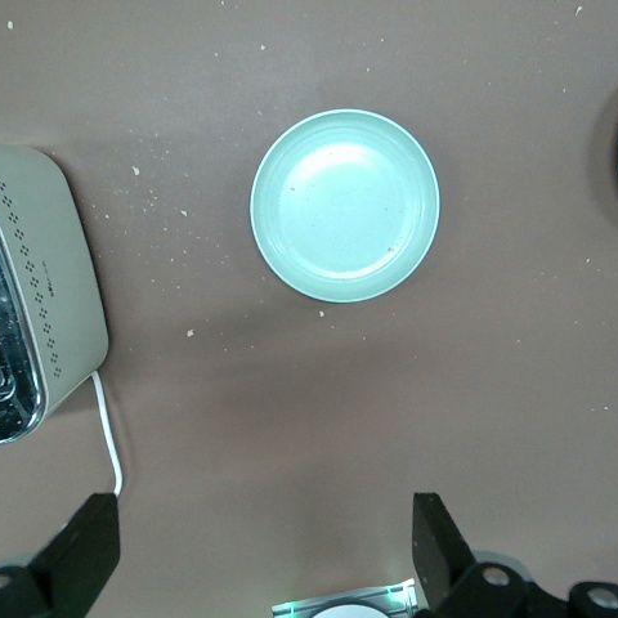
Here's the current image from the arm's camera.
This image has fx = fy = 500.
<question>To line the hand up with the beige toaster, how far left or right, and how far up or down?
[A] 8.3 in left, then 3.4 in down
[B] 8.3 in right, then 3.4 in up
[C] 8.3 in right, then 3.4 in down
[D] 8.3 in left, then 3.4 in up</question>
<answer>D</answer>
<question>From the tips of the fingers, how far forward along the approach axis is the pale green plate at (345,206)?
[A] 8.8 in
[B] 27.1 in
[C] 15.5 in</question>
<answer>C</answer>
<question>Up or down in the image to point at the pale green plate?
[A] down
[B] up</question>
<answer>B</answer>
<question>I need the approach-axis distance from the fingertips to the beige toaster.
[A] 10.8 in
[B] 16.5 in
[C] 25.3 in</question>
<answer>A</answer>
